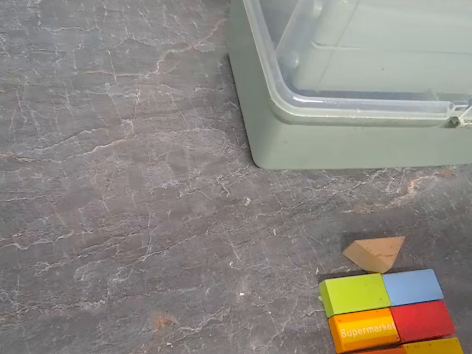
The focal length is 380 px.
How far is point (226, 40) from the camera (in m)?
0.499
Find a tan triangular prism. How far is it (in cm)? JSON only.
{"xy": [371, 254], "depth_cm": 36.2}
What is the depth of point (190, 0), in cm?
52.2
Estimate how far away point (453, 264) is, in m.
0.411
